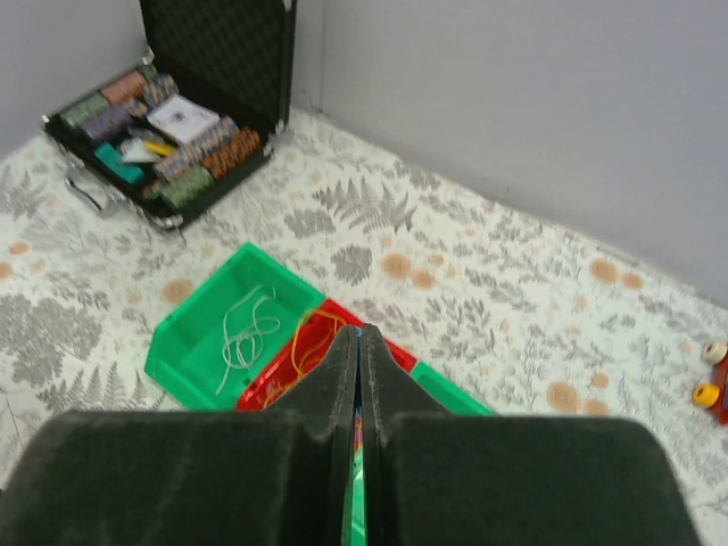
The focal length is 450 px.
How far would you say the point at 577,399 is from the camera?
530mm

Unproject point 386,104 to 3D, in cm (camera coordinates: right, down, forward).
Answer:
(3.3, -26.0, 66.7)

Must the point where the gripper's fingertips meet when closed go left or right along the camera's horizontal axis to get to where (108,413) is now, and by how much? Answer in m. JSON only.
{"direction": "left", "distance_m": 0.019}

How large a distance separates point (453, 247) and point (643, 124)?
266 mm

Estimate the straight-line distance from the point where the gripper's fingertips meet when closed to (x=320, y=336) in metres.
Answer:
0.35

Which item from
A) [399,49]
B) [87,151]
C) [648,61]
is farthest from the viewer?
[87,151]

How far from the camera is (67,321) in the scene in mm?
550

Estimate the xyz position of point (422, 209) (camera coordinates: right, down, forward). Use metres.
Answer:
(0.086, -0.101, 0.661)

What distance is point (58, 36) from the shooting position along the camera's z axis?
0.71m

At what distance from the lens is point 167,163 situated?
24.59 inches

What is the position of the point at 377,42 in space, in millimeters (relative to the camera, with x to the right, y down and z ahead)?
(17, -316, 597)

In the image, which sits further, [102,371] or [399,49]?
[399,49]

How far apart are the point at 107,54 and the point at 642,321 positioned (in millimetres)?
972

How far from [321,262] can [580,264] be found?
0.36 meters

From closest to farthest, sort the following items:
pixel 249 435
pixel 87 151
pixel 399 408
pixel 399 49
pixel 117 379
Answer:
1. pixel 249 435
2. pixel 399 408
3. pixel 117 379
4. pixel 399 49
5. pixel 87 151

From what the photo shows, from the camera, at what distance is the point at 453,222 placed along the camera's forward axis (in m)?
0.65

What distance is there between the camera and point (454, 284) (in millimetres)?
600

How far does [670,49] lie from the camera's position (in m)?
0.44

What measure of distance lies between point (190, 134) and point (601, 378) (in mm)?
663

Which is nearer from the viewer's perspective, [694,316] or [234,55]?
[694,316]

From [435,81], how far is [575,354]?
40.0cm

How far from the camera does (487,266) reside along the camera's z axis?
0.62 metres

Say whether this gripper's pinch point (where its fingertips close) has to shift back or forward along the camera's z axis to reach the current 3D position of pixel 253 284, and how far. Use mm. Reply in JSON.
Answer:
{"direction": "forward", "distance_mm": 421}

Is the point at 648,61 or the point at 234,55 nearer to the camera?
the point at 648,61

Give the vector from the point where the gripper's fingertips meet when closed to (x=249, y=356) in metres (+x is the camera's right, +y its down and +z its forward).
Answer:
(-0.136, 0.075, 0.386)

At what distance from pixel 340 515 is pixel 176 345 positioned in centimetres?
48.8

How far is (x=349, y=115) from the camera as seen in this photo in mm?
723
